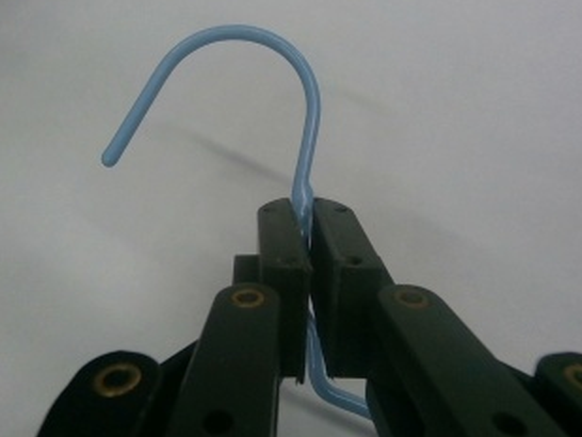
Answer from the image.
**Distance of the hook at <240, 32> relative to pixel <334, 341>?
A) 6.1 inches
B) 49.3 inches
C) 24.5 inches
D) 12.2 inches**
A

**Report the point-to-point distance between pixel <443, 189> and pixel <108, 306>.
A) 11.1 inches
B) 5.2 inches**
B

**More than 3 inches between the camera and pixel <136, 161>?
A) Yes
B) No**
A

